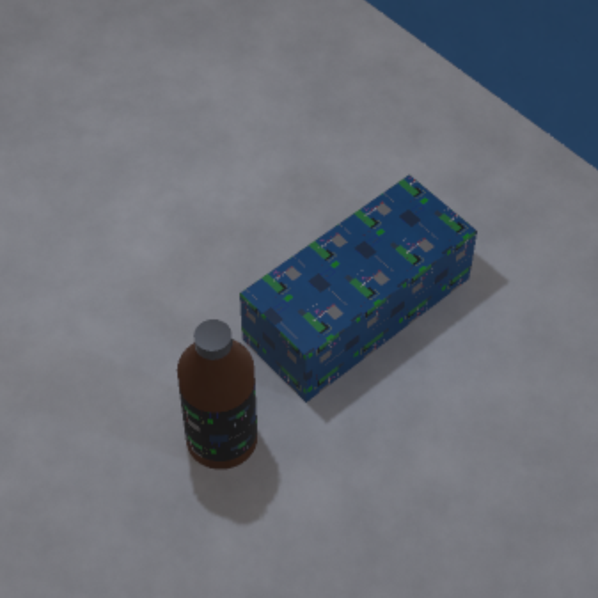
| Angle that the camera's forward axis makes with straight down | 35° |
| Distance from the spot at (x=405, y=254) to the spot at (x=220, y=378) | 236 mm |
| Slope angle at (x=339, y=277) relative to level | 0° |
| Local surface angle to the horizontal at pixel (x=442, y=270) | 90° |
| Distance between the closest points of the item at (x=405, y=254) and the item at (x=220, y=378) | 47 mm |
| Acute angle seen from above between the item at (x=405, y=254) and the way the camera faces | 49° |
